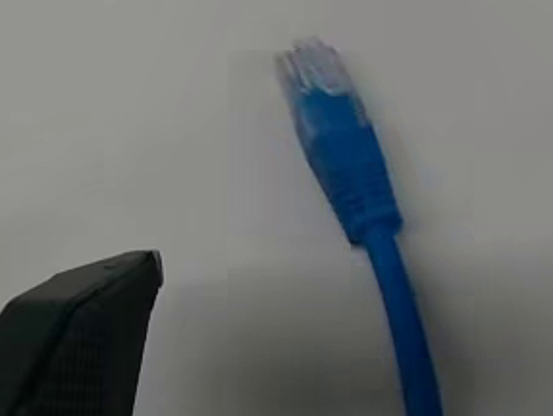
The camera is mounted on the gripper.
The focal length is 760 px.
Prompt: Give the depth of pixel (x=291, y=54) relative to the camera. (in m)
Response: 0.135

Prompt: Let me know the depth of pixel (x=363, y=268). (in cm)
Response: 12.6

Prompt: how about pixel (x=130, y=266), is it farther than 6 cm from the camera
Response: yes

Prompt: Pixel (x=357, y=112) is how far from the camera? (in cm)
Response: 12.4

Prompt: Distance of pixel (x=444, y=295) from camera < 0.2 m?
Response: yes

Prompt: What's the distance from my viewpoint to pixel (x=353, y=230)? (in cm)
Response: 11.9

